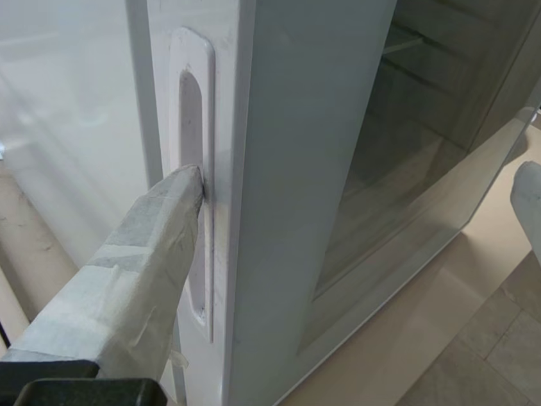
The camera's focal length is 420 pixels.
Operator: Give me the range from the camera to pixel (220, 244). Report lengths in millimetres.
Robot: 144
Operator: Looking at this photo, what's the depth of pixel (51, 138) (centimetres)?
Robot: 26.0
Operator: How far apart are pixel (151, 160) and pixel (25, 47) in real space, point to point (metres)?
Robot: 0.119
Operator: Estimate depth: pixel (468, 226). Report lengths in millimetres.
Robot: 516
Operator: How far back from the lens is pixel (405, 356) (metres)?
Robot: 0.386
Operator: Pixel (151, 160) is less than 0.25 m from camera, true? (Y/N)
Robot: Y
